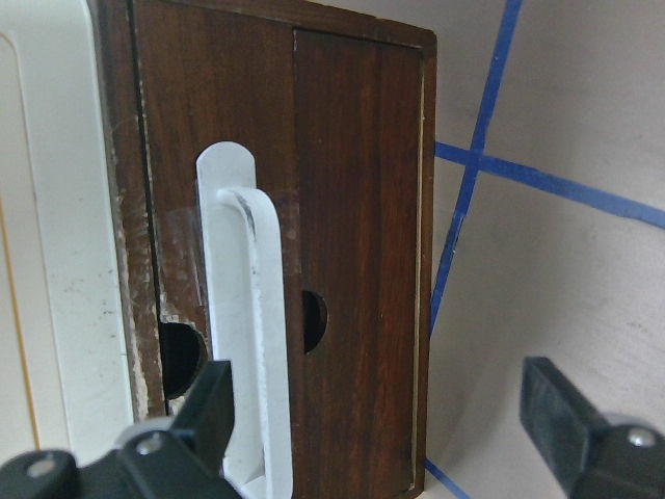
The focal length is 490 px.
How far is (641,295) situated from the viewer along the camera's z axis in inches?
9.63

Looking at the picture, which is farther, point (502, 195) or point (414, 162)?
point (414, 162)

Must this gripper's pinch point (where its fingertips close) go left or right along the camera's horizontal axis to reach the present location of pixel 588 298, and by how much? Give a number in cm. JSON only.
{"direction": "right", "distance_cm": 12.4}

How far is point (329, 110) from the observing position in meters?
0.266

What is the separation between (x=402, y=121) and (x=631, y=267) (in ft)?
0.498

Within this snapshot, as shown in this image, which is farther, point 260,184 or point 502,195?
point 502,195

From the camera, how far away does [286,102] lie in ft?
0.810

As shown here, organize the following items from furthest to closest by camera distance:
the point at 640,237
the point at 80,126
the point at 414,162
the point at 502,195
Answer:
the point at 414,162 → the point at 502,195 → the point at 640,237 → the point at 80,126

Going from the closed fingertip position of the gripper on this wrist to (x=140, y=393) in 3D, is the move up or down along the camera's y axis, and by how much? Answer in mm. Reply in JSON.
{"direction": "down", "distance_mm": 27}

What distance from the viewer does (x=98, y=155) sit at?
0.653ft

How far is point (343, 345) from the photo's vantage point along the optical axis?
0.986ft

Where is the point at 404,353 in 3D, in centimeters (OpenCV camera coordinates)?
(4.5, 7.4, 34.0)

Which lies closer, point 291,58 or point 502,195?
point 291,58

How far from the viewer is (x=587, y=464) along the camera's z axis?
0.097m

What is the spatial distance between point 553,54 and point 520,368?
0.606ft

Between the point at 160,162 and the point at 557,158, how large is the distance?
20.5 centimetres

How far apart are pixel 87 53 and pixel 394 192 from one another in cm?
18.3

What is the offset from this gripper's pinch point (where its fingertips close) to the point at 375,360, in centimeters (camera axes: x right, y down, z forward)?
(1.2, 3.6, 16.2)

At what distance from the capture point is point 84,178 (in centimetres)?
19.8

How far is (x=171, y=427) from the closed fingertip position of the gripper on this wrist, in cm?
7.1

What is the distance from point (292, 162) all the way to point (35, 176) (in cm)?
11.6

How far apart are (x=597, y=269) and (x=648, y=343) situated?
44 millimetres

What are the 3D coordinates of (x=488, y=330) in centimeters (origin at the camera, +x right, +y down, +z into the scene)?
(9.7, 5.4, 31.7)

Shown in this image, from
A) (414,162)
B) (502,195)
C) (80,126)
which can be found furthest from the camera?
(414,162)

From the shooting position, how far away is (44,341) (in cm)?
19.8

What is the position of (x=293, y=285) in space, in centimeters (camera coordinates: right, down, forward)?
(-2.6, 2.0, 26.4)

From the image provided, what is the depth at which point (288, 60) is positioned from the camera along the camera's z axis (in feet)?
0.801
